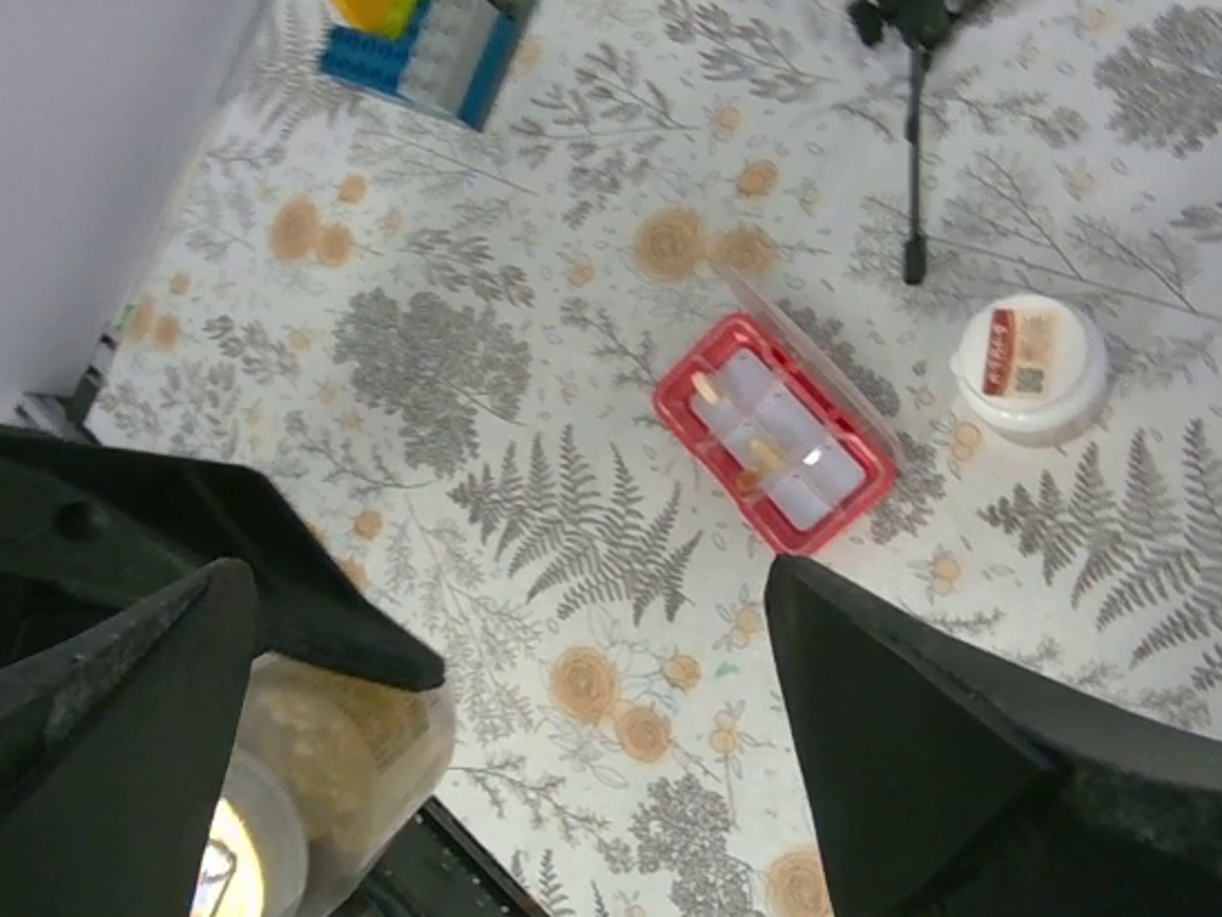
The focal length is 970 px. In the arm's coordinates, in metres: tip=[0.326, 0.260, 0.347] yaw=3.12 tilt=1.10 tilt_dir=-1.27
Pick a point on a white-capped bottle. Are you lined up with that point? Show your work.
White-capped bottle: pixel (1029, 367)
Where the gripper would land if lowered vertically: (921, 579)
Error right in the picture: about 0.057 m
Error up in the picture: about 0.070 m
Picture right, in the arm's axes = (cos(yaw), sin(yaw)) = (cos(3.12), sin(3.12)) = (-1.000, 0.022)
Picture up, in the arm's axes = (-sin(yaw), cos(yaw)) = (-0.022, -1.000)
Move = error right * picture right + error up * picture up = 0.057 * (-1.000, 0.022) + 0.070 * (-0.022, -1.000) = (-0.059, -0.069) m
New position = tip + move = (0.326, 0.260) + (-0.059, -0.069) = (0.267, 0.191) m
Distance to move = sqrt((-0.059)^2 + (-0.069)^2) = 0.091 m
Lined up (within 0.02 m)? 0.091 >= 0.02, so no
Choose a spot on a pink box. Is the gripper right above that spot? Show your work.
Pink box: pixel (777, 436)
Where the gripper would land if lowered vertically: (921, 579)
Error right in the picture: about -0.061 m
Error up in the picture: about 0.070 m
Picture right, in the arm's axes = (cos(yaw), sin(yaw)) = (cos(3.12), sin(3.12)) = (-1.000, 0.022)
Picture up, in the arm's axes = (-sin(yaw), cos(yaw)) = (-0.022, -1.000)
Move = error right * picture right + error up * picture up = -0.061 * (-1.000, 0.022) + 0.070 * (-0.022, -1.000) = (0.059, -0.071) m
New position = tip + move = (0.326, 0.260) + (0.059, -0.071) = (0.385, 0.189) m
Distance to move = sqrt(0.059^2 + (-0.071)^2) = 0.092 m
Lined up (within 0.02 m)? 0.092 >= 0.02, so no
